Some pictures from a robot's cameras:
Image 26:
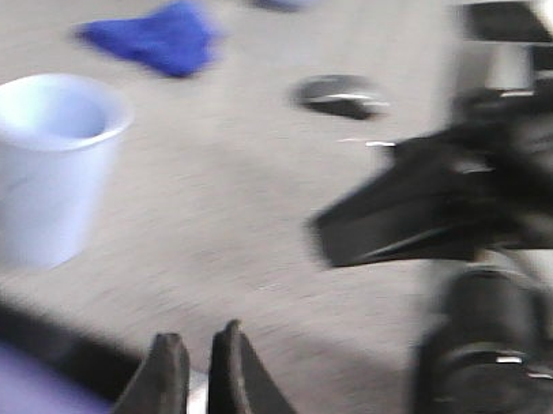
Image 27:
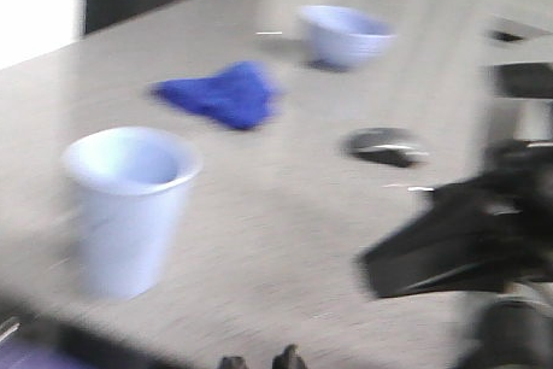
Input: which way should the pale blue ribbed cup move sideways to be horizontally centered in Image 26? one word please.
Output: right
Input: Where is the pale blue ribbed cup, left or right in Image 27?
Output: left
